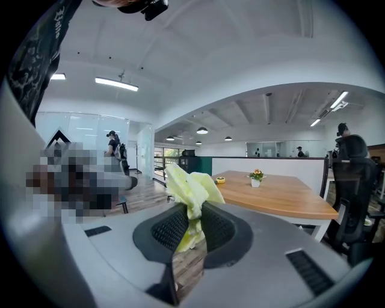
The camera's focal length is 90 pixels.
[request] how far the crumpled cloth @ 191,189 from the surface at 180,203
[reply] Around 0.020 metres.
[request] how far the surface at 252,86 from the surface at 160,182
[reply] Around 3.877 metres.
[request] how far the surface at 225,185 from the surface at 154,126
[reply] Around 3.916 metres.
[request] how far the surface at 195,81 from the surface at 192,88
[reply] Around 0.221 metres.
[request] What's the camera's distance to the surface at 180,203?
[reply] Around 0.093 metres.
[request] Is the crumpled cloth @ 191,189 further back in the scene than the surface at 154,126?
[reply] No.
